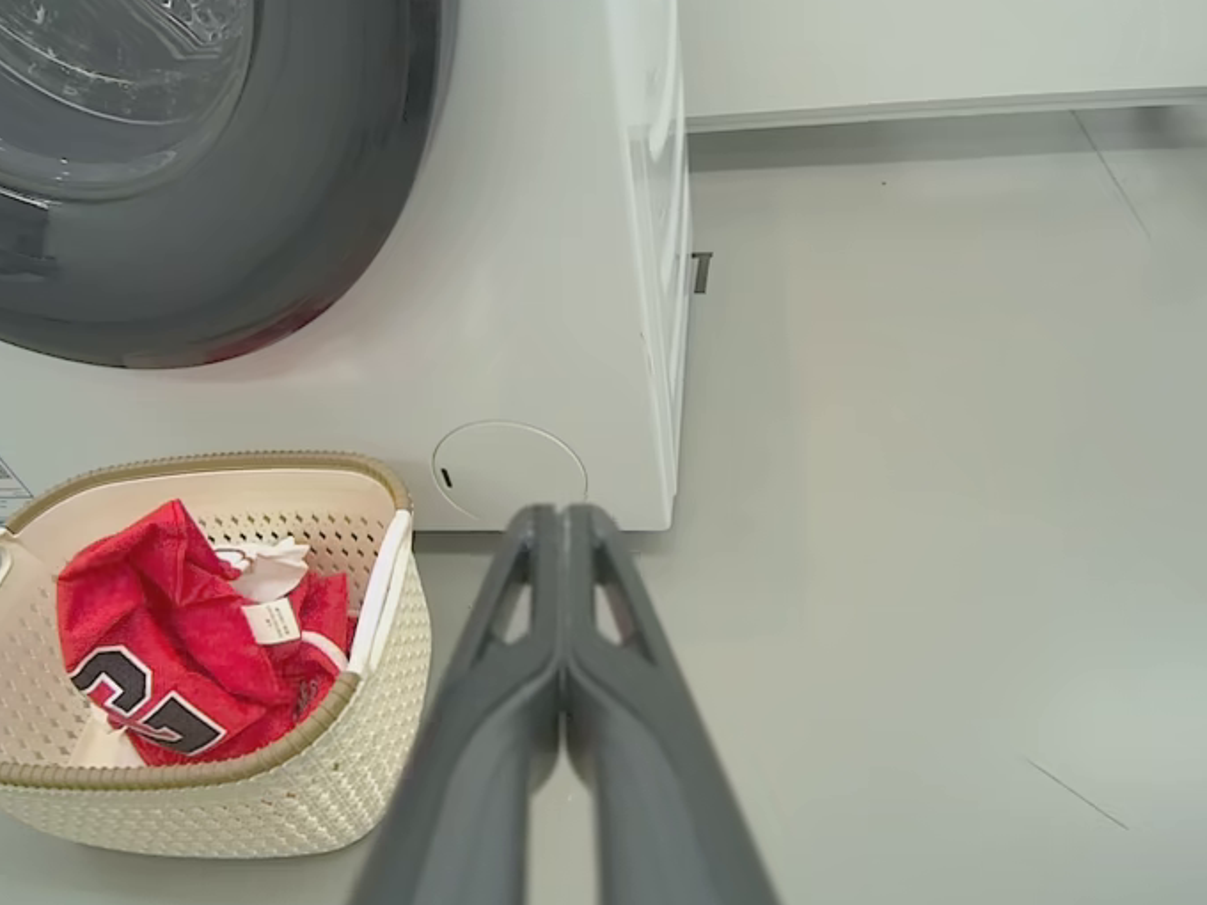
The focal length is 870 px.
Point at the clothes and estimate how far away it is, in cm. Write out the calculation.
Position in the image: (173, 657)
Endpoints: (105, 712), (281, 557)
Size in pixels = √((281 − 105)² + (712 − 557)²) = 235 px
Physical size ≈ 13.6 cm
Depth = focal length × physical size ÷ size in pixels = 870 × 13.6 ÷ 235 = 50.3 cm
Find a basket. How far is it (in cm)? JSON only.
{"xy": [192, 806], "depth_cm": 45.2}
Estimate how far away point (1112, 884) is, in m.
0.44
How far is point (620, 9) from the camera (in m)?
0.39
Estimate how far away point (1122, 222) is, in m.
0.86
